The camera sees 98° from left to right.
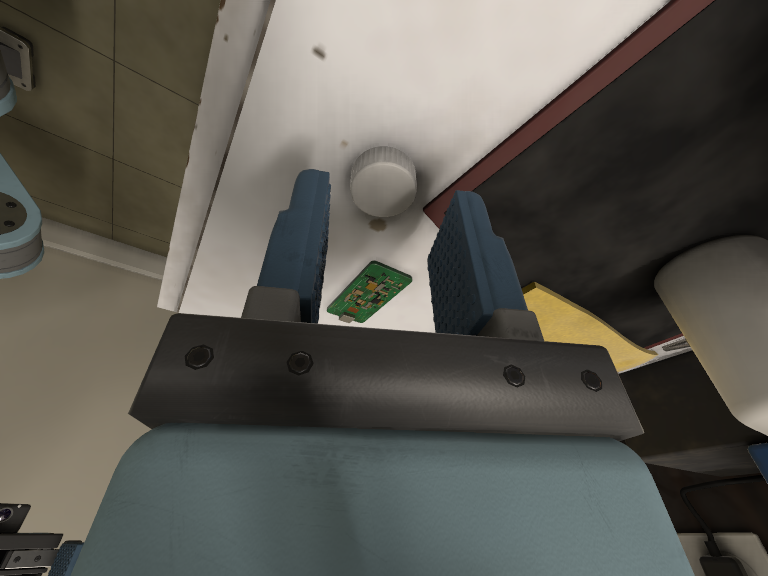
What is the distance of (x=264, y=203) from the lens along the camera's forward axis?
15.8 centimetres

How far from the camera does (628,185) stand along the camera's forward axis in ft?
0.48

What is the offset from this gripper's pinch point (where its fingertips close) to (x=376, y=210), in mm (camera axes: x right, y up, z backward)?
(-4, 8, -17)

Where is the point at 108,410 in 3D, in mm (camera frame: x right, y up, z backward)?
(-825, -367, -995)

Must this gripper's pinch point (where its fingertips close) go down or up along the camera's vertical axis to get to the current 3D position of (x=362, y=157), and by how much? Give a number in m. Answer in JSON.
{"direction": "up", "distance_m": 0.027}

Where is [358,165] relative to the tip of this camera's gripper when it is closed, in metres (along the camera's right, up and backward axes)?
(-0.011, 0.024, -0.006)

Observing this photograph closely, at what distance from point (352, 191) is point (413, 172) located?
0.086ft

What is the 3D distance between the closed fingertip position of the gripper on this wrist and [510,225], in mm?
72

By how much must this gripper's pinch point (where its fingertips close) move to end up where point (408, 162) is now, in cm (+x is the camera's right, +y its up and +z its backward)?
(1.0, 2.5, -0.7)

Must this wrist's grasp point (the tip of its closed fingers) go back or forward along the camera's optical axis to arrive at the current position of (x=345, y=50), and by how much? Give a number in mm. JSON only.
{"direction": "back", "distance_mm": 21}

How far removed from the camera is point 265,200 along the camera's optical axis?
156mm

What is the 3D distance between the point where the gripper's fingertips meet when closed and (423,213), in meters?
0.04

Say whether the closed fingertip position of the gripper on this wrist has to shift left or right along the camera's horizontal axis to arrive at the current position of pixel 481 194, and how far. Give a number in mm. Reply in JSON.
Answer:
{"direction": "right", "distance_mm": 44}

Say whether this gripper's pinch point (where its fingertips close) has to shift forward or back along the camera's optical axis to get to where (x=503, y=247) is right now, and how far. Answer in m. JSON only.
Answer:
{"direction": "back", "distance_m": 0.027}

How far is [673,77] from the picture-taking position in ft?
0.37

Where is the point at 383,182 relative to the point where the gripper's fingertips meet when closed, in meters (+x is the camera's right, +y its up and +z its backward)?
(-0.001, 0.017, -0.006)

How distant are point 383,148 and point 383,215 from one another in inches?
1.10

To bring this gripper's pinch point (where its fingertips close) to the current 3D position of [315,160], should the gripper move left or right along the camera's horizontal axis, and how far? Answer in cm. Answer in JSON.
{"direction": "left", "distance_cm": 2.9}

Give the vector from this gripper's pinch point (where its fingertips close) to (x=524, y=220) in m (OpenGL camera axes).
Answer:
(0.068, 0.007, -0.034)

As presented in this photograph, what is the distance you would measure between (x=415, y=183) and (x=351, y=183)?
1.03 inches
